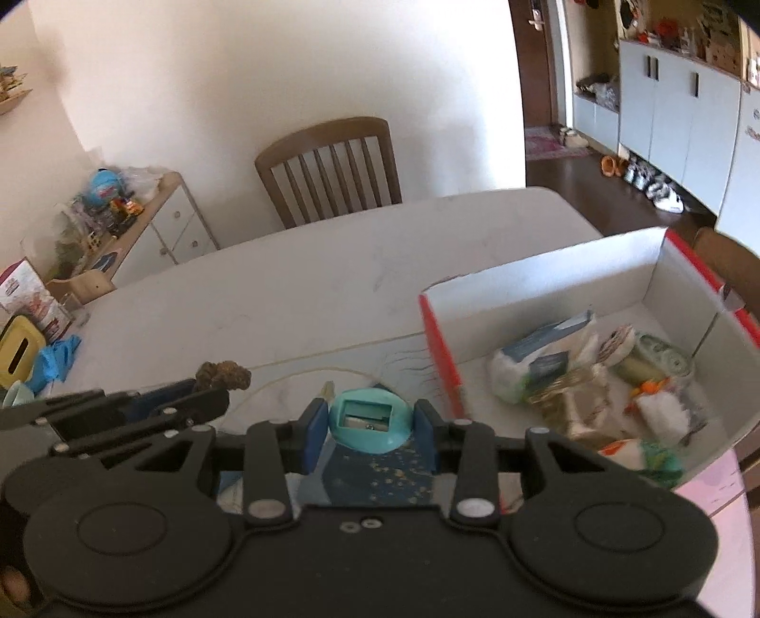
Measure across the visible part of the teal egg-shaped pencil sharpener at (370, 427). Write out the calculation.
Real size ≈ 2.7 cm
Endpoints: (370, 388), (370, 453)
Apparent size = 453 - 388 = 65 px
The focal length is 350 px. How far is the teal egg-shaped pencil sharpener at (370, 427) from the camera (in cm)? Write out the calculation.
Distance = focal length × real size / apparent size = 350 × 2.7 / 65 = 14.5 cm
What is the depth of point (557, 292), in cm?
30.1
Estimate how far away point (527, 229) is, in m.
0.468
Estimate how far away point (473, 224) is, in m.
0.501
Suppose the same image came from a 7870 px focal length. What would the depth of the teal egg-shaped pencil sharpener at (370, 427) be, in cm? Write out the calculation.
Distance = focal length × real size / apparent size = 7870 × 2.7 / 65 = 326.9 cm
